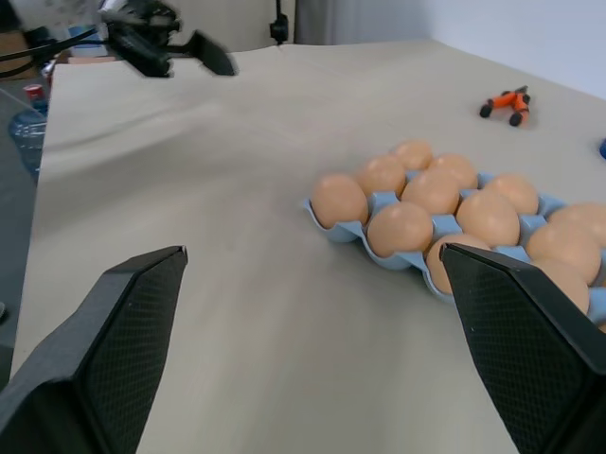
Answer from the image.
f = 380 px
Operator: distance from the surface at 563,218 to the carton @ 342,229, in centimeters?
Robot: approx. 15.2 centimeters
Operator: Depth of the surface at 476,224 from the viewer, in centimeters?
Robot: approx. 25.2 centimeters
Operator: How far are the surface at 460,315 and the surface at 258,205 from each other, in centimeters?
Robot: approx. 24.9 centimeters
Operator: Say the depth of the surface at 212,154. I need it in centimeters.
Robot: approx. 39.7 centimeters
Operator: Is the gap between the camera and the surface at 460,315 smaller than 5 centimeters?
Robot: no
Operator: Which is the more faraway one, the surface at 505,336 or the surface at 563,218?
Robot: the surface at 563,218
